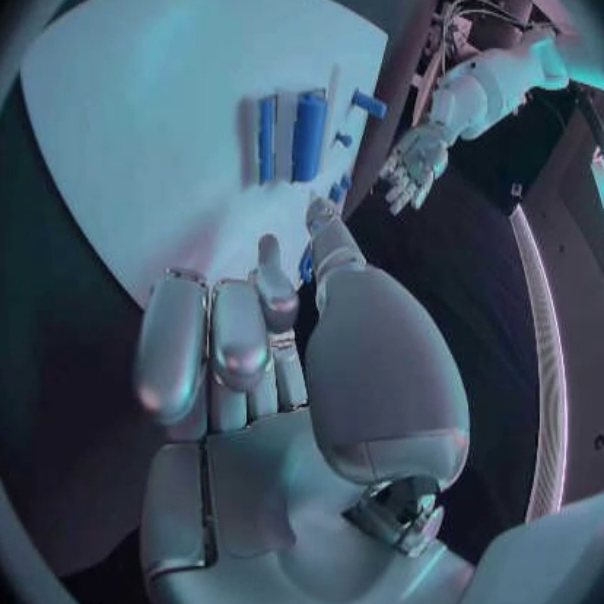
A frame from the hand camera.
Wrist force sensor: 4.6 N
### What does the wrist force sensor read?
The wrist force sensor reads 4.6 N.

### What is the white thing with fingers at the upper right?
Another robot hand and arm

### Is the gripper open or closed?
The hand is partly open, with its fingers curled.

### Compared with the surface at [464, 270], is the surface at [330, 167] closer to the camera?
yes

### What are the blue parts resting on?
A white tabletop

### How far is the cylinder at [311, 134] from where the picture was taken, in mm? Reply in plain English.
It's roughly 137 millimetres from the lens.

